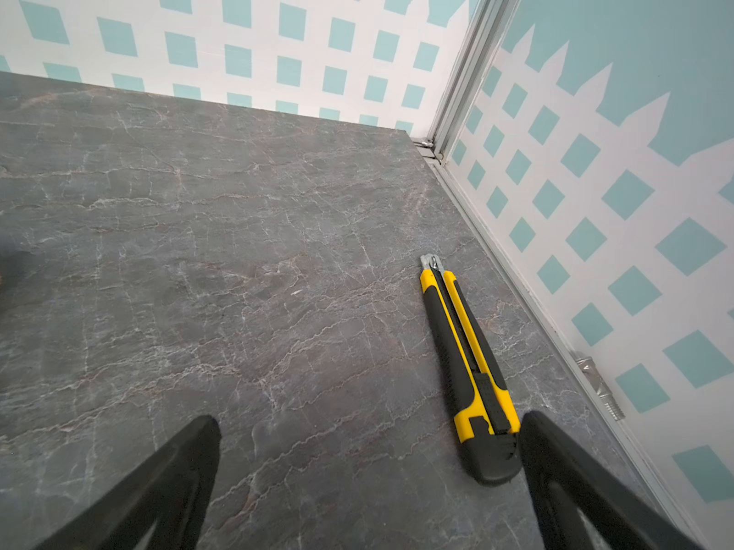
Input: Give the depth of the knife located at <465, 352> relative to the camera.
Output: Looks like 214 mm.
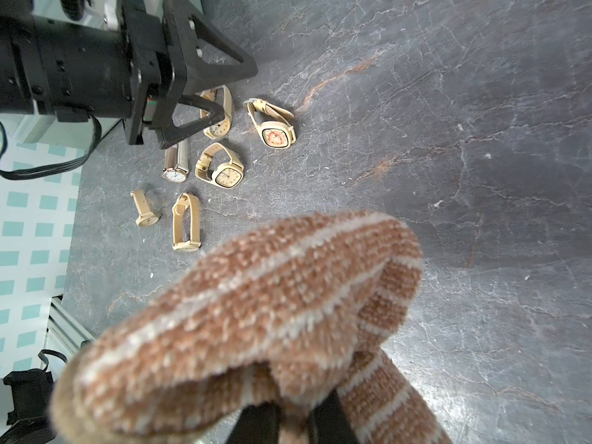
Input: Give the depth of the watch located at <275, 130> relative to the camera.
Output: Looks like 276 mm.
